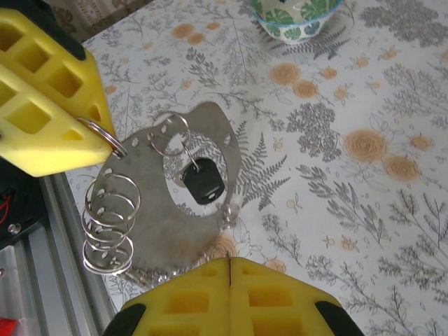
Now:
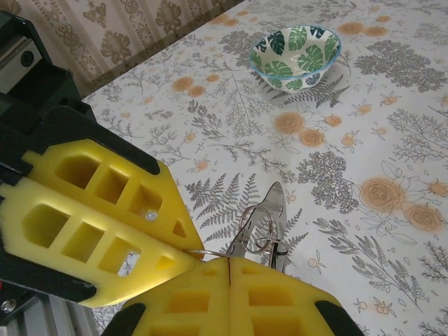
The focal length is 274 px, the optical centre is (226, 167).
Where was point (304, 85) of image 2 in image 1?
[302, 35]
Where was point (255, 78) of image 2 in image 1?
[256, 27]
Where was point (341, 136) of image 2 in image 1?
[334, 89]
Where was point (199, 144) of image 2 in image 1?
[195, 91]
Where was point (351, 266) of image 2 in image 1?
[326, 208]
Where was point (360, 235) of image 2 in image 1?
[338, 181]
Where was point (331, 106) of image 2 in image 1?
[329, 59]
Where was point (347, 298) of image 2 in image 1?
[318, 235]
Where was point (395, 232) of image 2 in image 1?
[372, 180]
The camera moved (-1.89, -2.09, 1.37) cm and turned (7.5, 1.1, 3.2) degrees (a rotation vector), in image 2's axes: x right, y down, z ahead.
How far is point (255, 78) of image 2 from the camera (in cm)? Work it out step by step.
Match in image 1: (256, 27)
Lens distortion: small
Corrected for the turn = (256, 27) rotated by (-7.5, -1.1, -3.2) degrees = (243, 69)
Parallax in x = 243 - 255 = -12 px
Pixels from centre = 243 - 226 = 17 px
Depth = (focal length · move right - pixels from centre · move ahead) / parallax = (274 · (-1.89) - 17 · 1.37) / (-12) = (-517.86 - 23.29) / (-12) = -541.15 / (-12) = 45.1 cm
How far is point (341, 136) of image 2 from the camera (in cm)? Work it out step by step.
Match in image 1: (334, 89)
Lens distortion: small
Corrected for the turn = (334, 89) rotated by (-7.5, -1.1, -3.2) degrees = (322, 121)
Parallax in x = 322 - 341 = -19 px
Pixels from centre = 322 - 226 = 96 px
Depth = (focal length · move right - pixels from centre · move ahead) / parallax = (274 · (-1.89) - 96 · 1.37) / (-19) = (-517.86 - 131.52) / (-19) = -649.38 / (-19) = 34.2 cm
